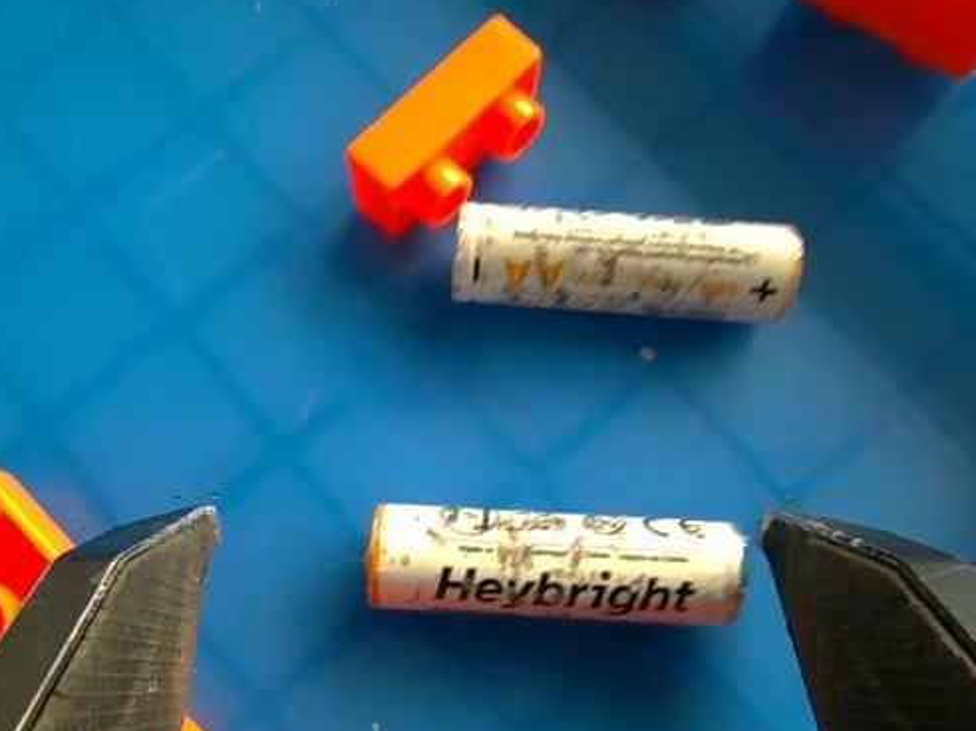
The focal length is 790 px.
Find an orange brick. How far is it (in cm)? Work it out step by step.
Position in the image: (446, 126)
Edge pixels: (364, 215), (539, 50)
Apparent size = √((539 - 364)² + (215 - 50)²) = 241 px
True size ≈ 3.4 cm
Distance = focal length · true size / apparent size = 790 · 3.4 / 241 = 11.1 cm
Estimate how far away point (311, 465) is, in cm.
11.4
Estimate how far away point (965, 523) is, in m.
0.108
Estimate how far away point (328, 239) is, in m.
0.122
